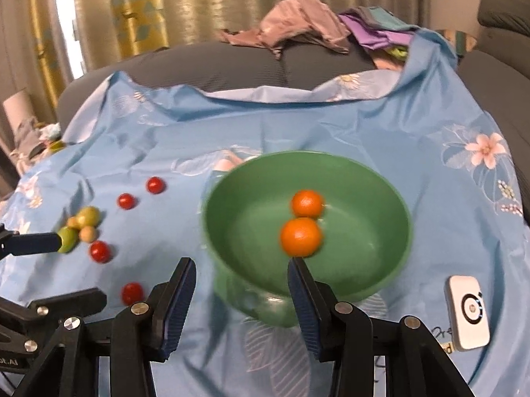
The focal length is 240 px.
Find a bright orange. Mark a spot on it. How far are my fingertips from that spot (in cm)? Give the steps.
Where the fingertips would meet: pixel (245, 267), depth ≈ 12.9 cm
Bright orange: pixel (300, 235), depth ≈ 24.1 cm
Forward = object depth - fingertip depth = 24.1 - 12.9 = 11.2 cm
Right of the fingertips ≈ 5.7 cm
Down from the fingertips ≈ -0.1 cm
Total distance = √(forward² + right² + down²) = √(11.2² + 5.7² + (-0.1)²) = 12.6 cm
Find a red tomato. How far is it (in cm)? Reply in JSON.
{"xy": [98, 250], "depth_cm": 26.9}
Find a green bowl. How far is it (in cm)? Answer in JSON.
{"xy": [365, 222], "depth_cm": 26.4}
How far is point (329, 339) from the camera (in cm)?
6.4
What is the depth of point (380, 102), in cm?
49.1
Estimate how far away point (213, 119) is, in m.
0.595
